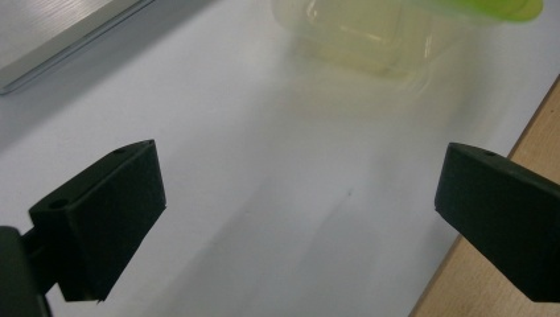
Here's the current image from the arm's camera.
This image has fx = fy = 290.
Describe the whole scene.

Two dark gripper jaws stand open over a smooth white surface with soft shadows on it. A translucent plastic container with a bright green part is at the top, partly out of view, and the edge of a silvery-grey object is at the top left. A light wood-coloured surface runs along the right side.

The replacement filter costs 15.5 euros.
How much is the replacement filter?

The replacement filter costs 15.5 euros.

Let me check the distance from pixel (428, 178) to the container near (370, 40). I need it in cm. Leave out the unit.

9.5

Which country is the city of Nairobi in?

Nairobi is in Kenya.

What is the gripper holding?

The gripper isn't holding anything; its jaws are open and empty.

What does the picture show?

It shows an open, dark gripper above a white surface, with a see-through plastic container and a silvery-grey object near the top edge.

